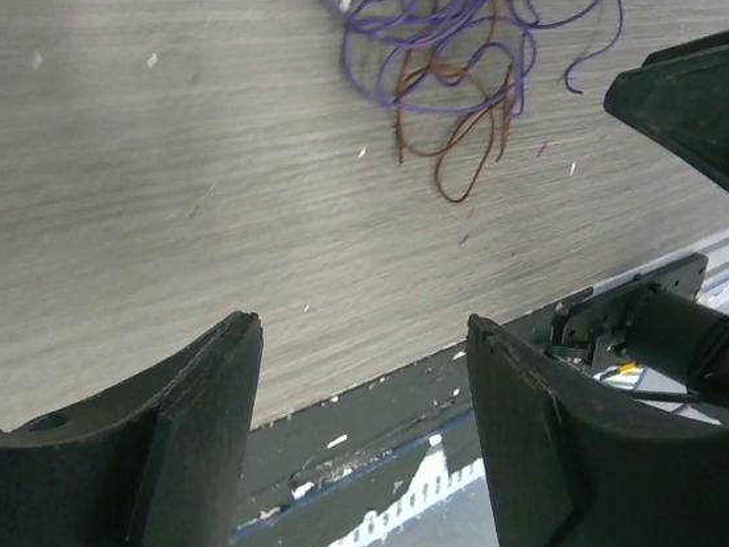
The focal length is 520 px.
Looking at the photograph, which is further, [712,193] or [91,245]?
[712,193]

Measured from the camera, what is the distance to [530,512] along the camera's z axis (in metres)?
0.09

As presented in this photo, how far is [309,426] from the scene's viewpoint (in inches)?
10.91

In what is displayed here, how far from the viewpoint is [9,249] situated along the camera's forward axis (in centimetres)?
17.5

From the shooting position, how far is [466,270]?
30.1 cm

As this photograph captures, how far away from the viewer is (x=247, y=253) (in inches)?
8.76

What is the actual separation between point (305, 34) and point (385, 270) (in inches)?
4.68

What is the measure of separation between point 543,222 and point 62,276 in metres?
0.26

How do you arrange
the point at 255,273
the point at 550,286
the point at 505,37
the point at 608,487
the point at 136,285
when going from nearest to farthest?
the point at 608,487 < the point at 136,285 < the point at 255,273 < the point at 505,37 < the point at 550,286

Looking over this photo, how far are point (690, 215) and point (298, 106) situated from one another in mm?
373

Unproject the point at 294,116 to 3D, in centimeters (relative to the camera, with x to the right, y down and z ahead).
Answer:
(-2.9, -6.4, 21.2)

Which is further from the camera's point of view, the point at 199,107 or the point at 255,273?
the point at 255,273

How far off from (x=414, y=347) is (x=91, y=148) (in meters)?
0.19

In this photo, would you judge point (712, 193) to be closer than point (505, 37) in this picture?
No

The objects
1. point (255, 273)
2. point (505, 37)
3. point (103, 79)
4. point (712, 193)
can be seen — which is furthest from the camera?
point (712, 193)

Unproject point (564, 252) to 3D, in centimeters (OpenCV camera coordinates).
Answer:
(13.6, -1.4, 34.8)

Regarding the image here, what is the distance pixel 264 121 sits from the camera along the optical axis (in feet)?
0.68

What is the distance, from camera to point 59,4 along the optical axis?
15.8 centimetres

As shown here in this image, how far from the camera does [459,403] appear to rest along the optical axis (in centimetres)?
34.2

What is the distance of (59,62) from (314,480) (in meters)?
0.23

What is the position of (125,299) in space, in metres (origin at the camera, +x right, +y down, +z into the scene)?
(-0.092, 0.010, 0.202)

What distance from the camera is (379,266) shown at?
26.4 centimetres

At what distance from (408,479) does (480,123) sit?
0.737 feet
